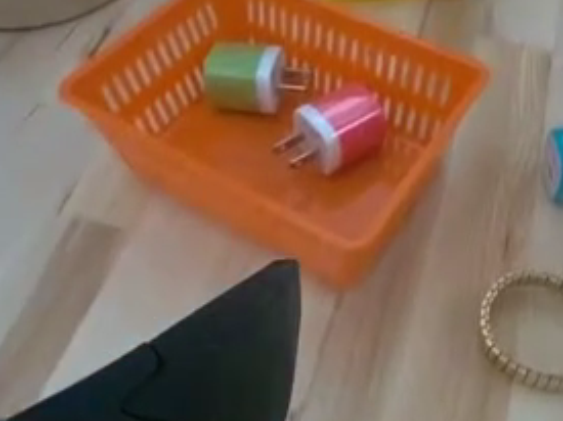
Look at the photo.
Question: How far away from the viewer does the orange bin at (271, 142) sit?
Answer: Its depth is about 337 millimetres.

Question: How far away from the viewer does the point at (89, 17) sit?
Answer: Its depth is about 413 millimetres.

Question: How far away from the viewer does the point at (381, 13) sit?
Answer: Its depth is about 394 millimetres.

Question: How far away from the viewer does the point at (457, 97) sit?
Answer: Its depth is about 293 millimetres.

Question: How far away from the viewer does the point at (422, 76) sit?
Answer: Its depth is about 300 millimetres.

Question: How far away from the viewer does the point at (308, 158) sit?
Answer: Its depth is about 310 millimetres.

